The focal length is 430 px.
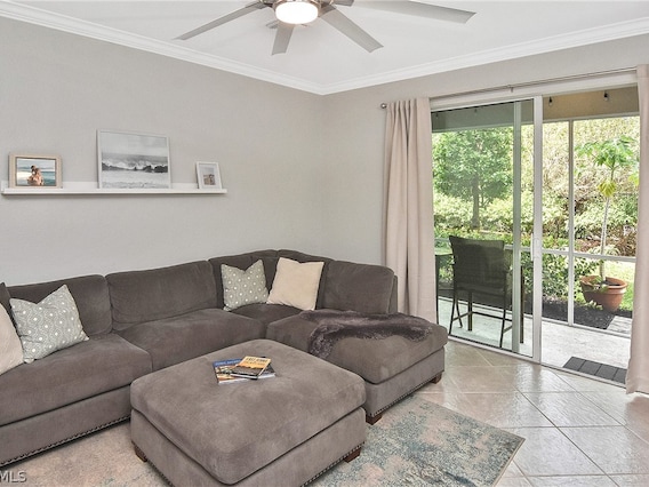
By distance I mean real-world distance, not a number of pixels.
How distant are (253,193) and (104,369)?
7.95 feet

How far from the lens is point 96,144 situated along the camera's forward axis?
329 centimetres

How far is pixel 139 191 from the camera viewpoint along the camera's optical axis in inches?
137

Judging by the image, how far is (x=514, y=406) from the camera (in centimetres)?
302

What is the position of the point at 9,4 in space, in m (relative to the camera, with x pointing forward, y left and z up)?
(2.76, 2.07, 1.58)

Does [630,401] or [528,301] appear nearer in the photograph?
[630,401]

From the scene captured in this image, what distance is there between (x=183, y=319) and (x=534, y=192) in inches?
122

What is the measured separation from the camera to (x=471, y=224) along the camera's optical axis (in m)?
4.15

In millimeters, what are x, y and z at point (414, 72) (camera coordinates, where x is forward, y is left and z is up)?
(4238, -875, 1672)

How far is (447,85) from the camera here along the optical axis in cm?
409

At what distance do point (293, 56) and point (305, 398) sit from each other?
303 cm

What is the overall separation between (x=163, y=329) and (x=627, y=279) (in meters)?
4.90

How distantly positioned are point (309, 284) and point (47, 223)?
2.11 metres

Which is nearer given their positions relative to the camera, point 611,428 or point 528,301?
point 611,428

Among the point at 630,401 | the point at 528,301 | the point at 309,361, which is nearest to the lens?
the point at 309,361

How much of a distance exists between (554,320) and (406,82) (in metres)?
3.31

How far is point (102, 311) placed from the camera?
3.08 m

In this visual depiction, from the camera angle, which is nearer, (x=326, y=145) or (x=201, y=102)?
(x=201, y=102)

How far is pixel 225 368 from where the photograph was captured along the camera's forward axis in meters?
2.35

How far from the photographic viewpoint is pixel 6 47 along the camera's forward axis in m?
2.84

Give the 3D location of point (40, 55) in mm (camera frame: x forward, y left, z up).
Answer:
(2983, 2014, 1333)

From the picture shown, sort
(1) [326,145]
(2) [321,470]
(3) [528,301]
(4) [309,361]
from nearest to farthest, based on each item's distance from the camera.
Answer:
(2) [321,470] → (4) [309,361] → (3) [528,301] → (1) [326,145]

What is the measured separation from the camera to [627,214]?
484 cm
